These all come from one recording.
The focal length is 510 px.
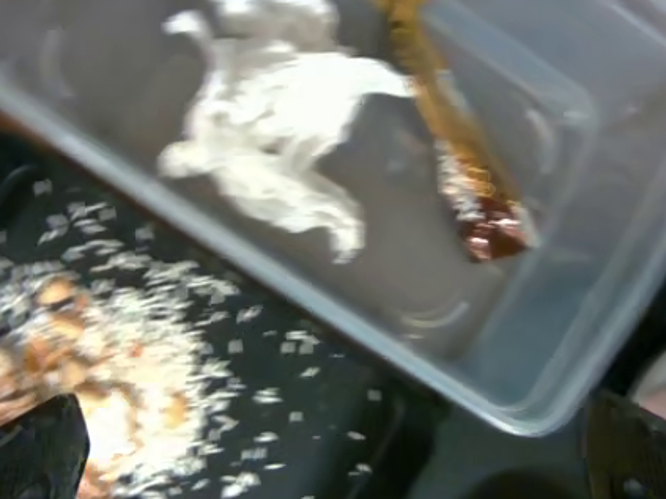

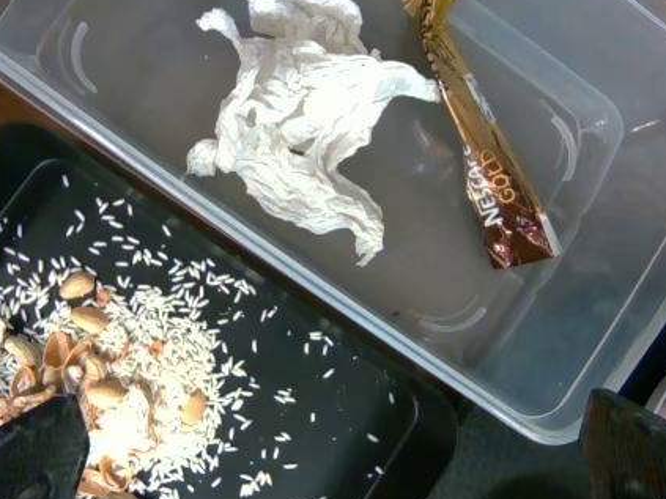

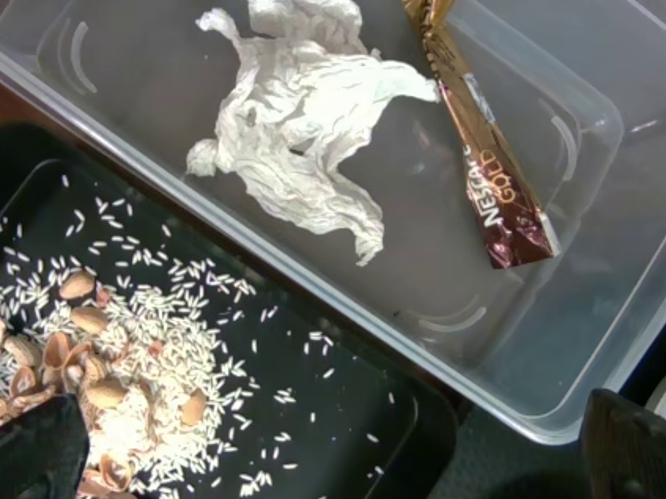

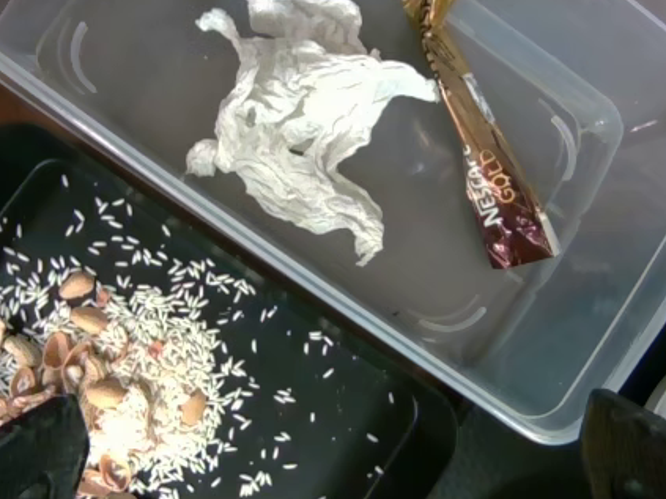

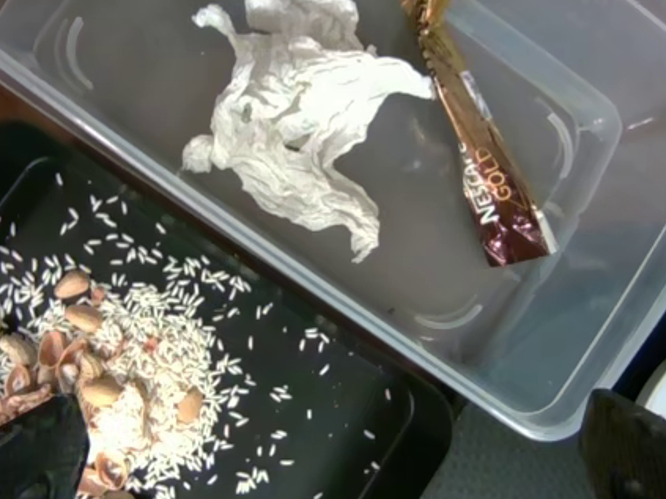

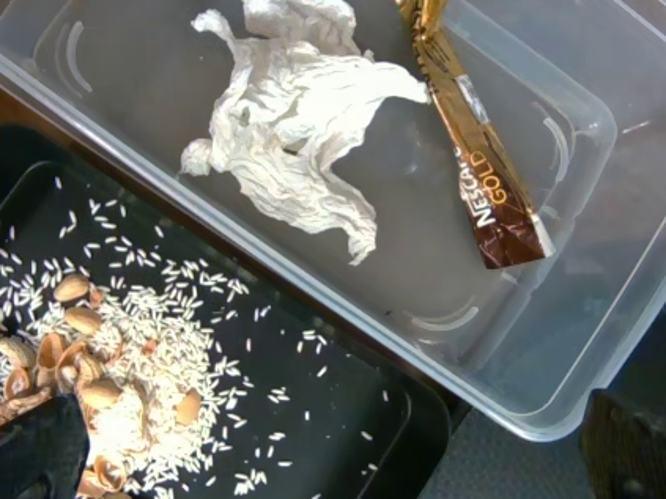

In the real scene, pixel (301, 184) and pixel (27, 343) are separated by 165 millimetres, point to point.
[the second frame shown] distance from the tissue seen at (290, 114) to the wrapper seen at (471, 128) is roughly 96 millimetres
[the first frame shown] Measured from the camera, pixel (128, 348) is 271 millimetres away.
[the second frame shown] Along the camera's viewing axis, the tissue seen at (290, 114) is 245 millimetres out.
